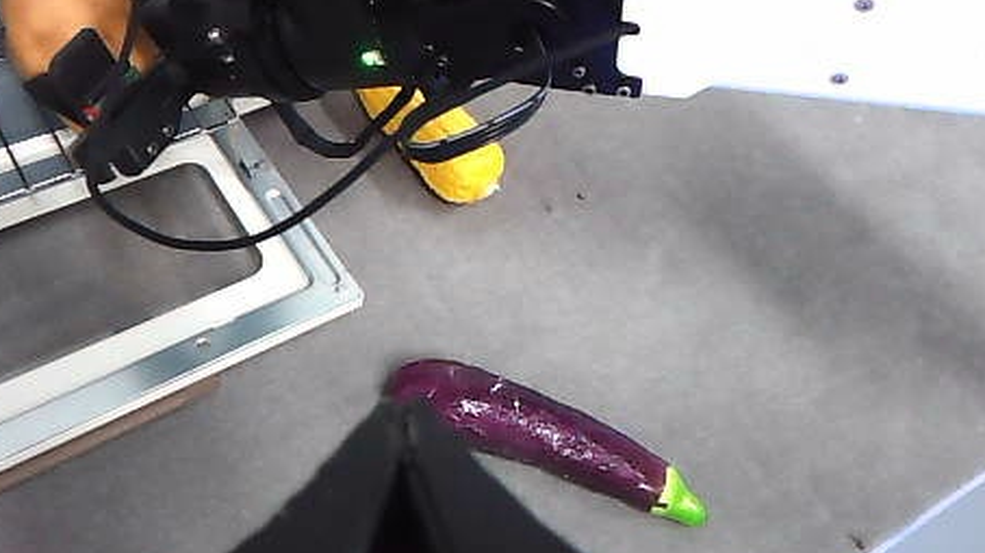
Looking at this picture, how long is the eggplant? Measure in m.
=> 0.170
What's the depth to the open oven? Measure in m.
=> 0.547
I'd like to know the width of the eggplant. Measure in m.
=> 0.035
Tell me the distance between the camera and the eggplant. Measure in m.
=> 0.489
